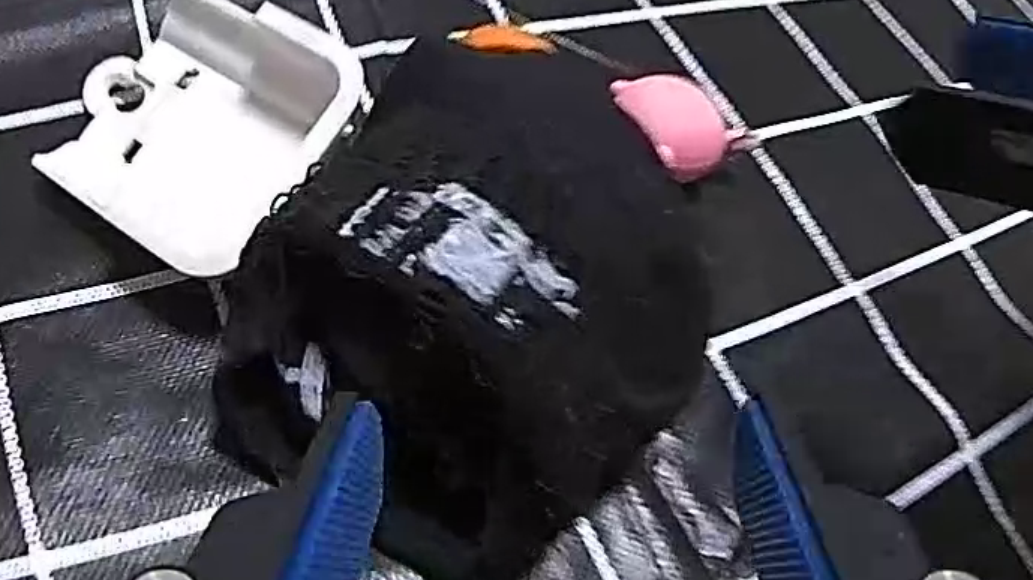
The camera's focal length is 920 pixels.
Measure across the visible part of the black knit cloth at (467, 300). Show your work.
Actual size ~ 7.0 cm
Endpoints: (314, 173), (644, 446)
Size in the image = sqrt((644 - 314)**2 + (446 - 173)**2) = 428 px
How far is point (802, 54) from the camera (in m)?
0.281
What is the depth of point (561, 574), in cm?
15.9
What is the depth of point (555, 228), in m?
0.146
